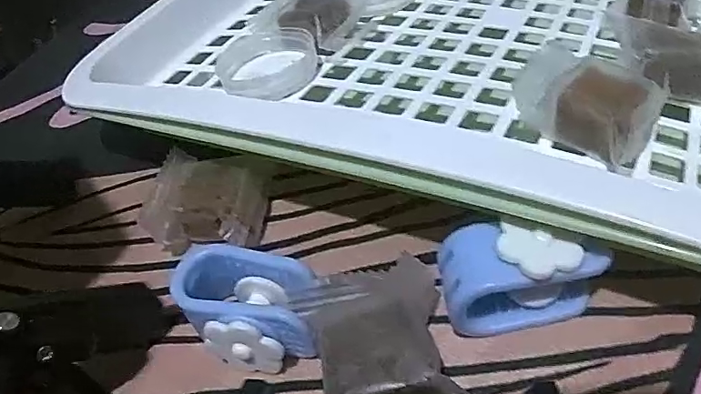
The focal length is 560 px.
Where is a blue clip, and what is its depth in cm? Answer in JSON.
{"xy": [545, 276], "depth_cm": 12.5}
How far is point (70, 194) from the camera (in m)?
0.207
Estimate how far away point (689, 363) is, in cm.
12.9
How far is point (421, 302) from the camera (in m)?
0.133
